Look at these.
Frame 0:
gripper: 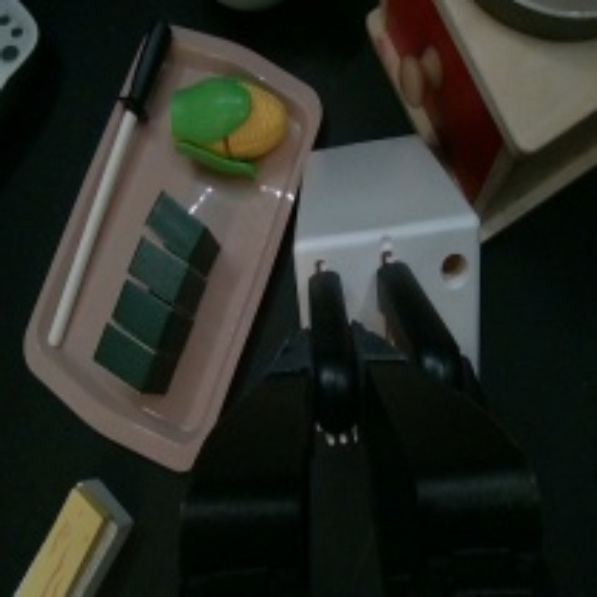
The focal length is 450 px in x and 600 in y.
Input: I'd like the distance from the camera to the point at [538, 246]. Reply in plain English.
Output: Depth: 292 mm.
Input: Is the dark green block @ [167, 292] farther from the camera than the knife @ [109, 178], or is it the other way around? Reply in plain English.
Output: That's the knife.
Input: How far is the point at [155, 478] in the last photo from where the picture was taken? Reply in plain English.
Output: Looks like 297 mm.
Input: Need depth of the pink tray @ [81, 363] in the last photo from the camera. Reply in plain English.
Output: Roughly 314 mm.
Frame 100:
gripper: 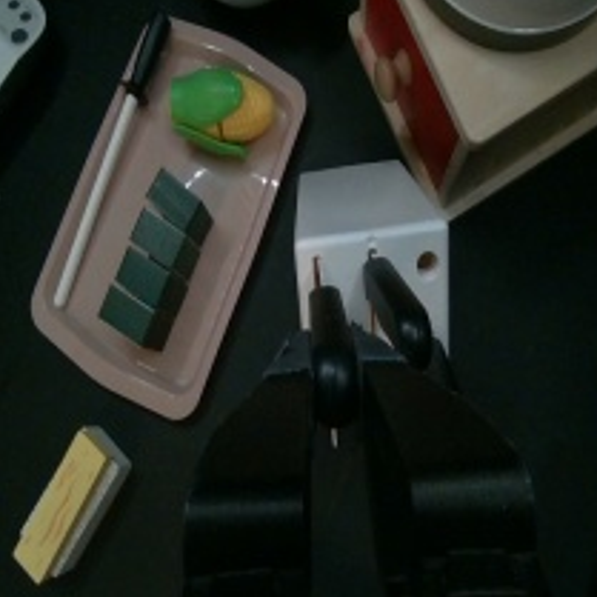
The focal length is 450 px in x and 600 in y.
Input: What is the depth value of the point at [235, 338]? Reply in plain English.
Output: 340 mm from the camera.
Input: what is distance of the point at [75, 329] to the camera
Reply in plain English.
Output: Its depth is about 345 mm.
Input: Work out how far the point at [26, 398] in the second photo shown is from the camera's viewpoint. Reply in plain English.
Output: Roughly 353 mm from the viewpoint.
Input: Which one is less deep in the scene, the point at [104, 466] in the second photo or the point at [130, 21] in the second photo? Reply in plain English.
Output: The point at [104, 466] in the second photo is the nearer one.
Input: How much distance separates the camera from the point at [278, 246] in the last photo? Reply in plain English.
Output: 347 mm, roughly.
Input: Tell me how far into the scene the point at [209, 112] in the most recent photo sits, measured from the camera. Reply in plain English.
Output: Around 330 mm.
